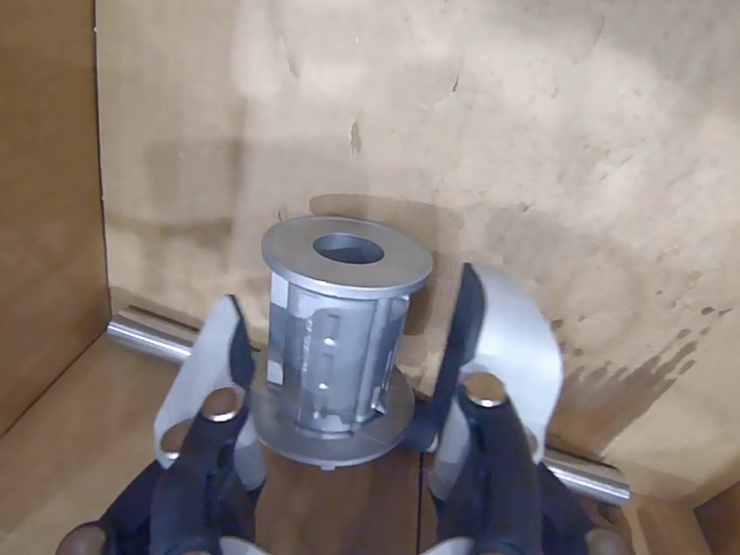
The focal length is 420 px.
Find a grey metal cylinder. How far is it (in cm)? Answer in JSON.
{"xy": [344, 277], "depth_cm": 10.2}
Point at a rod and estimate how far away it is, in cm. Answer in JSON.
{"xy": [135, 327], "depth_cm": 16.7}
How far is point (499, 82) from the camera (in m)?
0.11
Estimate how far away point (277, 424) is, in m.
0.12
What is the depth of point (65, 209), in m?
0.13
